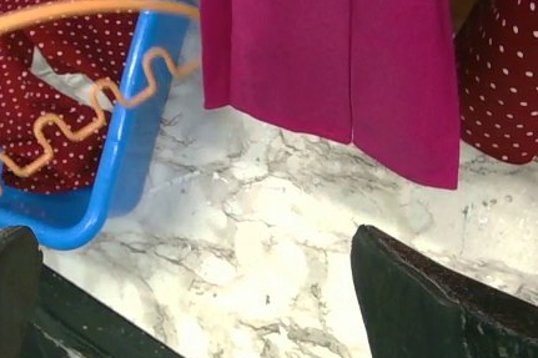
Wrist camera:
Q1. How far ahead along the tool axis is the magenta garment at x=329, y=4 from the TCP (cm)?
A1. 11.4 cm

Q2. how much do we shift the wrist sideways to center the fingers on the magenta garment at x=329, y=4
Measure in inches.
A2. right: 2.1 in

